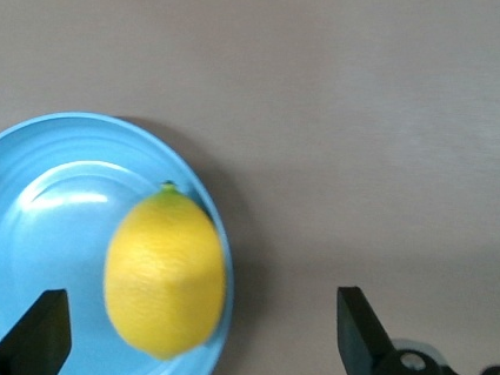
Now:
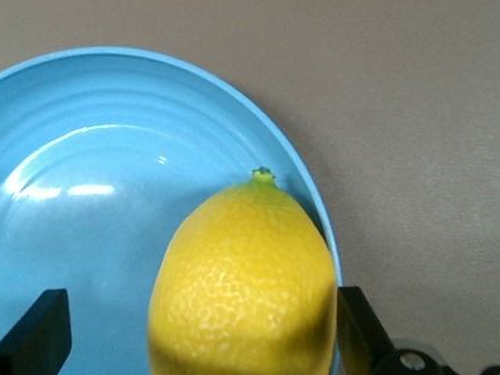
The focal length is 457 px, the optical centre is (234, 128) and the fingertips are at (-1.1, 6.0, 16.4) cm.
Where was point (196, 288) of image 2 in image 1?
[125, 265]
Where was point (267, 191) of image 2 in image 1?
[168, 196]
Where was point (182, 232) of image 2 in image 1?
[118, 230]
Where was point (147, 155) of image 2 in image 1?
[101, 179]
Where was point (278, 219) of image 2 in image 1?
[171, 215]
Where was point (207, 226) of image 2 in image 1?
[129, 225]
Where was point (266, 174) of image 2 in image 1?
[169, 185]
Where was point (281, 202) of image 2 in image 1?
[176, 203]
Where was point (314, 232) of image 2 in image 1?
[201, 218]
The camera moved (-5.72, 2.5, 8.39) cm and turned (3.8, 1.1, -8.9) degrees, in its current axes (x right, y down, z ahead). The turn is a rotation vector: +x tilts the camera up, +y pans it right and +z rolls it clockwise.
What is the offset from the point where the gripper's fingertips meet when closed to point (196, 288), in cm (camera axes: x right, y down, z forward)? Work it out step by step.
Same point in image 1: (125, 265)
Lens distortion: small
With the camera's turn undone = (125, 265) rotated by (-3.8, -1.1, 8.9) degrees = (90, 280)
Parallax in x = 90 - 196 = -106 px
Pixels from centre = 90 - 234 = -144 px
Depth = (focal length * move right - pixels from centre * move ahead) / parallax = (457 * (-5.72) - (-144) * 8.39) / (-106) = (-2614.04 - (-1208.16)) / (-106) = -1405.88 / (-106) = 13.3 cm
Right of the camera = (x - centre x) * depth / focal length = (196 - 234) * 13.3 / 457 = -1.1 cm
Down from the camera = (y - centre y) * depth / focal length = (288 - 128) * 13.3 / 457 = 4.7 cm
Offset = (right, down, depth) - fingertips = (-1.1, 4.7, 13.3) - (-1.1, 6.0, 16.4) = (0.0, -1.3, -3.1) cm
Would the fingertips close on that exact spot? maybe
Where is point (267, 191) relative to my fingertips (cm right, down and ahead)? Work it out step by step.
Same point in image 1: (168, 196)
Lens distortion: small
With the camera's turn undone = (168, 196) rotated by (-3.8, -1.1, 8.9) degrees = (146, 216)
Parallax in x = 146 - 267 = -121 px
Pixels from centre = 146 - 234 = -88 px
Depth = (focal length * move right - pixels from centre * move ahead) / parallax = (457 * (-5.72) - (-88) * 8.39) / (-121) = (-2614.04 - (-738.32)) / (-121) = -1875.72 / (-121) = 15.5 cm
Right of the camera = (x - centre x) * depth / focal length = (267 - 234) * 15.5 / 457 = 1.1 cm
Down from the camera = (y - centre y) * depth / focal length = (191 - 128) * 15.5 / 457 = 2.1 cm
Offset = (right, down, depth) - fingertips = (1.1, 2.1, 15.5) - (-1.1, 6.0, 16.4) = (2.2, -3.9, -0.9) cm
Would the fingertips close on that exact spot? no
